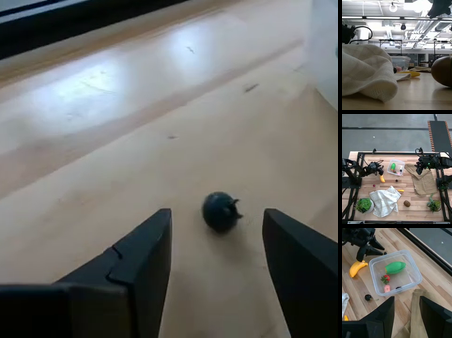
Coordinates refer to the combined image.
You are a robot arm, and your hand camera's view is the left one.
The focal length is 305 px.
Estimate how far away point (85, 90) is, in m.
0.171
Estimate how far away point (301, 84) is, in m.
0.188
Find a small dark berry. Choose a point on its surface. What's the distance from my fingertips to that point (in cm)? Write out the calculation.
Where the fingertips would meet: pixel (223, 225), depth ≈ 11.0 cm
Small dark berry: pixel (220, 210), depth ≈ 12.2 cm
Ahead = object depth - fingertip depth = 12.2 - 11.0 = 1.2 cm
Right of the fingertips ≈ 0.0 cm
Down from the fingertips ≈ -0.3 cm
Total distance = sqrt(ahead^2 + right^2 + down^2) = sqrt(1.2^2 + 0.0^2 + (-0.3)^2) = 1.2 cm
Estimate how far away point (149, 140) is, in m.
0.151
